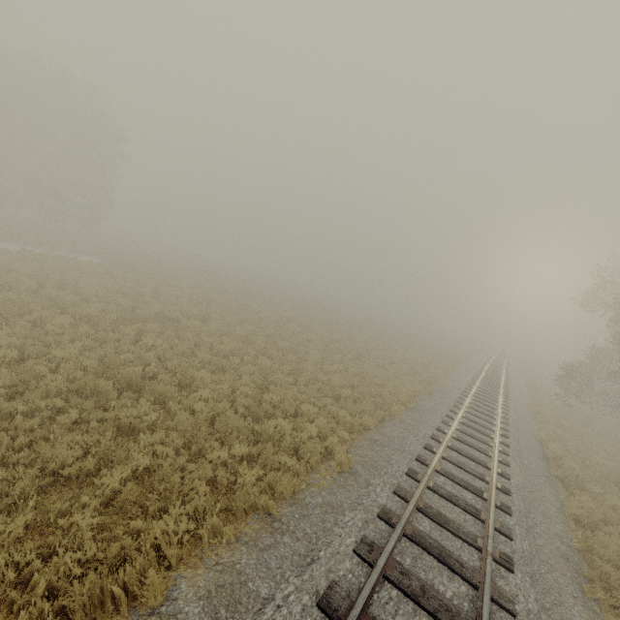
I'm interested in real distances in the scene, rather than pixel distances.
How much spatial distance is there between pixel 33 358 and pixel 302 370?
33.1 feet

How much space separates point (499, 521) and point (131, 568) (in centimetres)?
774

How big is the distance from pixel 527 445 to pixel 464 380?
9369mm

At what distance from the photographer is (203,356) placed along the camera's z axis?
12.4 metres

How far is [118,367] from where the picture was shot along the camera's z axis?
9555 millimetres

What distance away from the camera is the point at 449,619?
4.63 meters

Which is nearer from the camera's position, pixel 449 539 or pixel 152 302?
pixel 449 539

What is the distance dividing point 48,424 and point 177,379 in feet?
12.4

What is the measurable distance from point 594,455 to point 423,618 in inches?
650

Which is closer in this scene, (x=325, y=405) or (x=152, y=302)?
(x=325, y=405)

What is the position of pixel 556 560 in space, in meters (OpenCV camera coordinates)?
(5.55, 5.64, 6.98)

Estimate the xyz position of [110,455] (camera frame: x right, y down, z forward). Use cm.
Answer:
(-381, 279, 593)

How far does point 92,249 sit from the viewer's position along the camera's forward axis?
102ft

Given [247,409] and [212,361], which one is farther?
[212,361]

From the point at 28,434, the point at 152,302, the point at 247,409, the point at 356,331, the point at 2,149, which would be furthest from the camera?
the point at 2,149

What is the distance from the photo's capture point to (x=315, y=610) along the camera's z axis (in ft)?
13.9

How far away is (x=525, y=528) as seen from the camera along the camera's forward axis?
7578 mm

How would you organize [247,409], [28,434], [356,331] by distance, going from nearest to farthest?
[28,434] < [247,409] < [356,331]

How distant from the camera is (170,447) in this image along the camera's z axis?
23.4 feet
